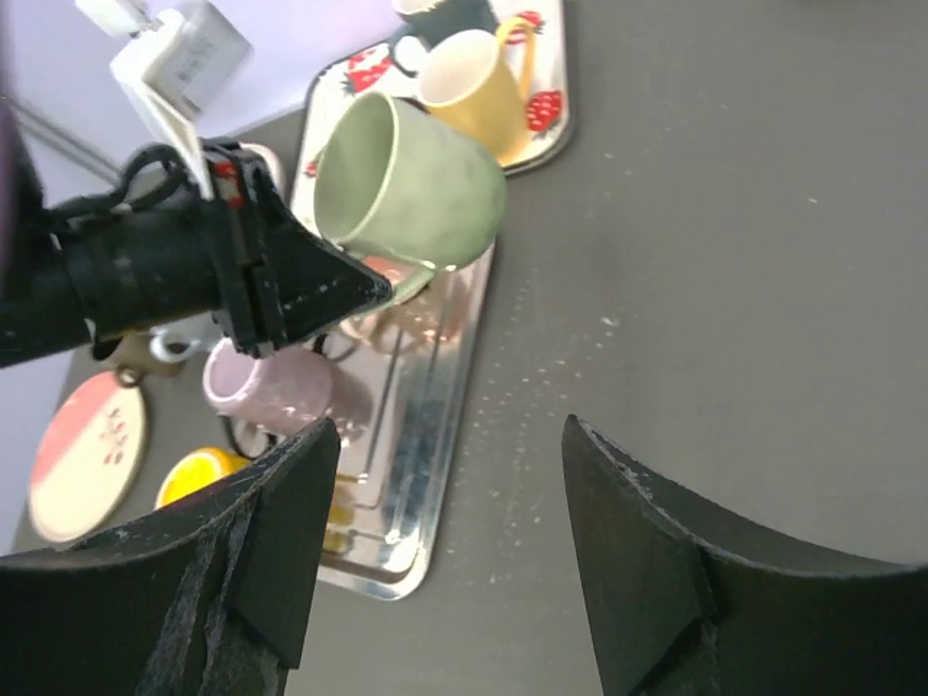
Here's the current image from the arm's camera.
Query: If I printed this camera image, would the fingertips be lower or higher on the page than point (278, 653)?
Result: higher
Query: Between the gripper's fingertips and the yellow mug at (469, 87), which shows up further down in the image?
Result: the gripper's fingertips
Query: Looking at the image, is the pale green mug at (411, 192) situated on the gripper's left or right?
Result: left
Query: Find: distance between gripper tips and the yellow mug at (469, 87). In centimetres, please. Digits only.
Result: 42.9
